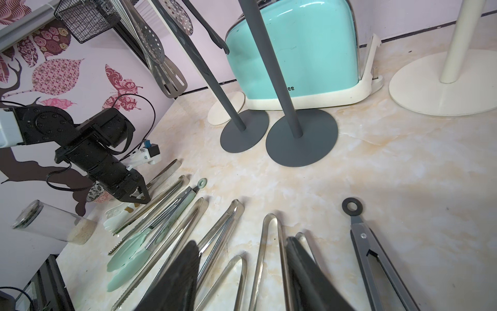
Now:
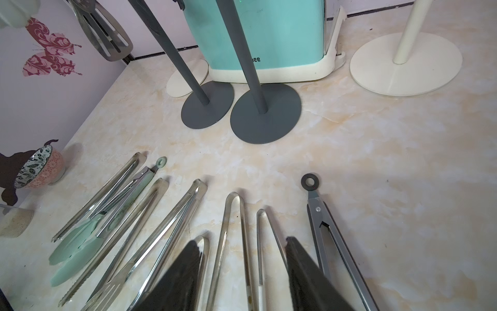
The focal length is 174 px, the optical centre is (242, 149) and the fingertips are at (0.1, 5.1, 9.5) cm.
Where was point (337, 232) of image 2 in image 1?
[388, 262]
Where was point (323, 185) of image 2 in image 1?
[368, 210]
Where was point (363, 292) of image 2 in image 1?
out of view
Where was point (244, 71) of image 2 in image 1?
[279, 100]
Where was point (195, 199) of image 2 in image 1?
[233, 218]
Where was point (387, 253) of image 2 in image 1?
[456, 294]
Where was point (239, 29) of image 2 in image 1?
[275, 63]
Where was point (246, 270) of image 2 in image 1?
[286, 297]
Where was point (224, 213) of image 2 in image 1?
[262, 235]
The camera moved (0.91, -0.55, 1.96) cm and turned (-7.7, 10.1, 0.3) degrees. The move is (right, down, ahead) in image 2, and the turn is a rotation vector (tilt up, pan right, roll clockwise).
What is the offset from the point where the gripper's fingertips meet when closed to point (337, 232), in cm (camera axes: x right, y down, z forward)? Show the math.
Same point in image 1: (388, 262)
Lens distortion: small
Corrected for the turn = (388, 262) rotated by (7.7, -10.1, -0.3) degrees = (335, 220)
Disparity in y = 220 - 232 = -12 px
Pixels from centre = 220 - 149 = 71 px
Depth = (focal length * move down - pixels from centre * move ahead) / disparity = (174 * (-0.55) - 71 * 1.96) / (-12) = (-95.7 - 139.16) / (-12) = -234.86 / (-12) = 19.6 cm
Right of the camera ≈ 10.7 cm
Down from the camera ≈ 8.7 cm
Offset = (right, down, depth) - fingertips = (10.7, 8.7, 19.6) - (0.1, 5.1, 9.5) = (10.6, 3.6, 10.1) cm
Between the fingers? no
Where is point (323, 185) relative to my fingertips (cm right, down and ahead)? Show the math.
Same point in image 1: (368, 210)
Lens distortion: small
Corrected for the turn = (368, 210) rotated by (7.7, -10.1, -0.3) degrees = (323, 180)
Disparity in y = 180 - 185 = -5 px, too small to triangulate
Estimated depth ≈ 24.1 cm
Right of the camera ≈ 11.3 cm
Down from the camera ≈ 4.6 cm
Offset = (right, down, depth) - fingertips = (11.3, 4.6, 24.1) - (0.1, 5.1, 9.5) = (11.2, -0.5, 14.6) cm
Between the fingers? no
